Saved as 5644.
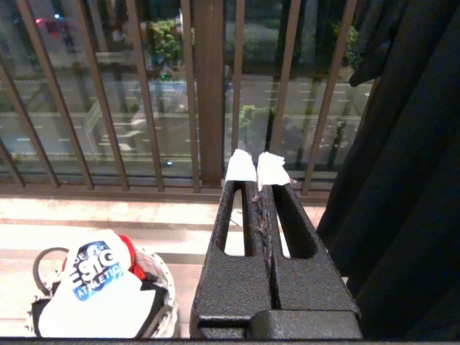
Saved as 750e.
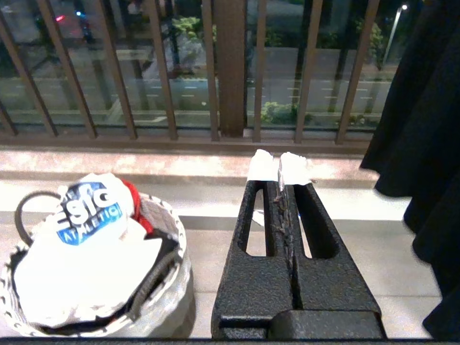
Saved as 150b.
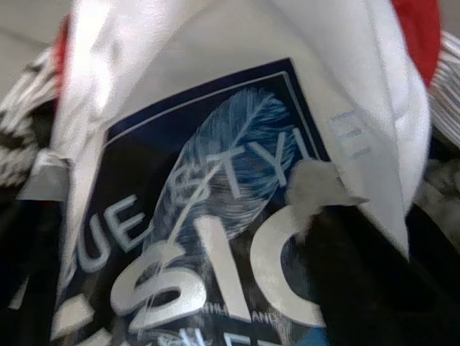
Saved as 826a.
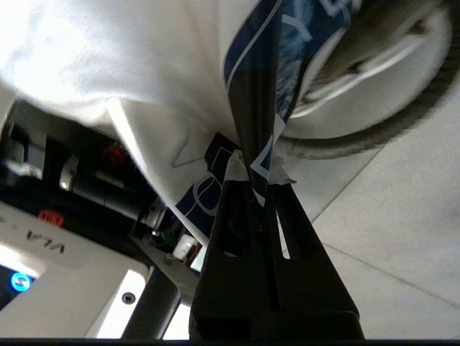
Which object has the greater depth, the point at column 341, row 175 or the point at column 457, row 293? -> The point at column 457, row 293.
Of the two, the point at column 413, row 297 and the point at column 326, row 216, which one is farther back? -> The point at column 413, row 297.
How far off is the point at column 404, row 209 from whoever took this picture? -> 684 millimetres.
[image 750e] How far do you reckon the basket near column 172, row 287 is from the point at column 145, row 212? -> 263 millimetres.
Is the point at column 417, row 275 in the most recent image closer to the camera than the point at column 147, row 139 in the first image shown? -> Yes.
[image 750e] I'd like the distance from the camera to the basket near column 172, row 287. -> 640 millimetres.
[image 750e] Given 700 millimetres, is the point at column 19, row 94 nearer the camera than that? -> No.
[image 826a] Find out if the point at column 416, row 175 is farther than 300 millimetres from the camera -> Yes.
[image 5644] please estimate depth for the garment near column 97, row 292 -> 769 millimetres.
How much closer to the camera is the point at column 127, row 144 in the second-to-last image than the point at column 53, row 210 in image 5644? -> 1005 millimetres.
